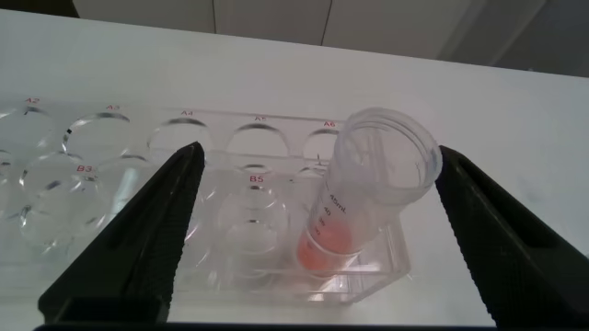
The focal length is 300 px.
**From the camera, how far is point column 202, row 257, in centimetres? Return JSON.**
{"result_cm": 16.6}

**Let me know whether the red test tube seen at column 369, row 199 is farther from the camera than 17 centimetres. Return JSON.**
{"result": false}

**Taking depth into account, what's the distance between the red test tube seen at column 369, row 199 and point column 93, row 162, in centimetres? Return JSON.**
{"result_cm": 11.5}

